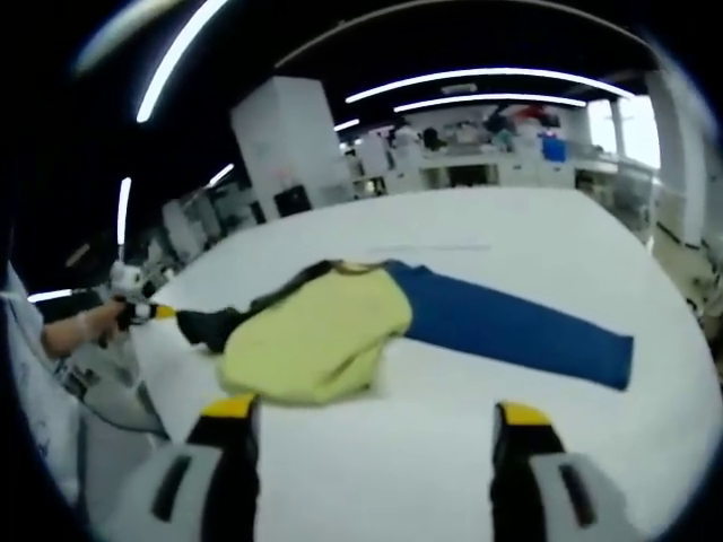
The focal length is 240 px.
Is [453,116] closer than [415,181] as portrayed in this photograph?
No

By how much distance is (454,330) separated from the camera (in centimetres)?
28.7

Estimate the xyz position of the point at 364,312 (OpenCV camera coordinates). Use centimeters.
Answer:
(-1.1, 3.3, 35.9)

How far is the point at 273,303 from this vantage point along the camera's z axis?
1.456 feet

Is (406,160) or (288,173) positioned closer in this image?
(406,160)

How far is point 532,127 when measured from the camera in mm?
1421

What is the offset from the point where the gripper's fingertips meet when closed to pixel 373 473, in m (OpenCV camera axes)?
(-0.010, 0.111, 0.041)

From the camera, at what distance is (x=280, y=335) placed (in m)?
0.36

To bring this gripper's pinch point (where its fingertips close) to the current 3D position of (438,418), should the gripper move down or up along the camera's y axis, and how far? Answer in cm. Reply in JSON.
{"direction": "down", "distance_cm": 6.9}

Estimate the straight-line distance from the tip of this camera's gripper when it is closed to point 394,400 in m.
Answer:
0.12

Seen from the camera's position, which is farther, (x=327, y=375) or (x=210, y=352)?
(x=210, y=352)

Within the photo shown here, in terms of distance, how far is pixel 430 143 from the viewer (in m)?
3.88

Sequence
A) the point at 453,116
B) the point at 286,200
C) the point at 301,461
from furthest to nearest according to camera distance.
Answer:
the point at 453,116, the point at 286,200, the point at 301,461

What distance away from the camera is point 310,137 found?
2.47 meters

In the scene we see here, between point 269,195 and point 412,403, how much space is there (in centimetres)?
322.0

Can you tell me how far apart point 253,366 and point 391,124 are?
5.41 meters

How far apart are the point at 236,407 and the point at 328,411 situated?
0.17 meters

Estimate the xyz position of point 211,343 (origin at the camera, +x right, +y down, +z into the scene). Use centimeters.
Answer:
(-30.6, 10.2, 37.1)

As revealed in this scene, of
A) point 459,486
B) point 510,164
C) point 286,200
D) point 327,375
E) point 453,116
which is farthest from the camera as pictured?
point 453,116

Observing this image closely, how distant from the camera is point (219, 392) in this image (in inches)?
11.55

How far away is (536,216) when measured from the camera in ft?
1.63

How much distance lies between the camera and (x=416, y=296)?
1.197 ft

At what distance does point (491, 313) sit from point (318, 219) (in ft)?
2.94

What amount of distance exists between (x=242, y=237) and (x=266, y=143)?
6.296 feet

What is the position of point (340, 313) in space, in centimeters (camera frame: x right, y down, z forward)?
(-4.9, 3.6, 37.3)

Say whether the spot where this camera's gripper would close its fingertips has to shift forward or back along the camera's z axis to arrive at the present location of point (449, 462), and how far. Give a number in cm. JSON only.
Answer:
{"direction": "forward", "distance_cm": 3.2}

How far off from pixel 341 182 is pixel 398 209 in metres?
2.07
